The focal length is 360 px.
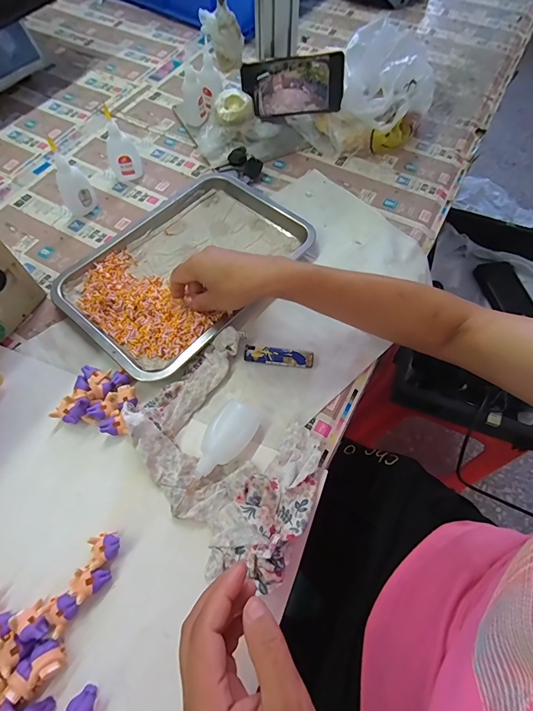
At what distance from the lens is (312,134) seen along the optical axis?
0.593 metres

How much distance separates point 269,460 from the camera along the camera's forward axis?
0.367 m

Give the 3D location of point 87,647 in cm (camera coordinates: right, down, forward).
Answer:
(-14.9, 24.4, 29.9)

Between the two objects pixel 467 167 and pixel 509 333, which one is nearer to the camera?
pixel 509 333

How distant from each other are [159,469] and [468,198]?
168.1 cm

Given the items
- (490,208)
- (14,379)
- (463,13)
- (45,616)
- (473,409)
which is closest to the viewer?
(45,616)

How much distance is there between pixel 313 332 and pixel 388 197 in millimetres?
269

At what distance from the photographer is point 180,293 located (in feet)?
1.408

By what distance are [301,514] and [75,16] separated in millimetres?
1125

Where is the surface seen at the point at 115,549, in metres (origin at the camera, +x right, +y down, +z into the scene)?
(-0.135, 0.173, 0.319)

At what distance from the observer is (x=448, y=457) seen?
103.5cm

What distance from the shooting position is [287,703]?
0.648ft

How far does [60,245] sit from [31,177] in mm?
159

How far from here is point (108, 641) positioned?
30.2cm

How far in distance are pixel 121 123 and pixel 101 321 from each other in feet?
1.368

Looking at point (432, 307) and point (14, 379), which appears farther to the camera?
point (14, 379)

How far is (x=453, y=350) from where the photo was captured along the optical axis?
365mm

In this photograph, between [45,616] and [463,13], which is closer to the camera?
[45,616]

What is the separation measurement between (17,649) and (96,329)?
0.980 feet

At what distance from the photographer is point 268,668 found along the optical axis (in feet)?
0.672

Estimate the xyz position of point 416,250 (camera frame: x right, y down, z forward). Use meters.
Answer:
(0.210, -0.146, 0.502)

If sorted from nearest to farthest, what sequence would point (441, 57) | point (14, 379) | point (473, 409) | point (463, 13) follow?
point (14, 379)
point (473, 409)
point (441, 57)
point (463, 13)

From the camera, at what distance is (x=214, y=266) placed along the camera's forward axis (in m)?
0.362
